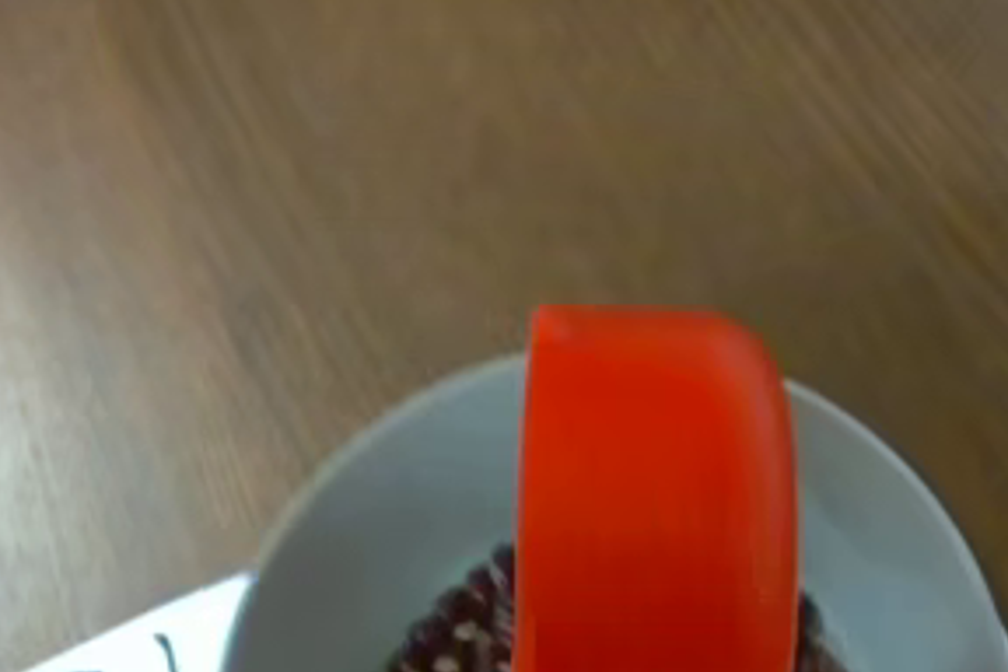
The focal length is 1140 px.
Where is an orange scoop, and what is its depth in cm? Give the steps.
Location: (659, 453)
Edges: (519, 558), (795, 574)
Size in the image = √((795 − 519)² + (574 − 558)²) = 276 px
Actual size ≈ 2.6 cm
Depth = focal length × actual size / size in the image = 1140 × 2.6 / 276 = 10.7 cm
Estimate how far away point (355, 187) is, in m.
0.336
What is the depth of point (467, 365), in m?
0.303
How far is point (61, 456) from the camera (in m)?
0.310
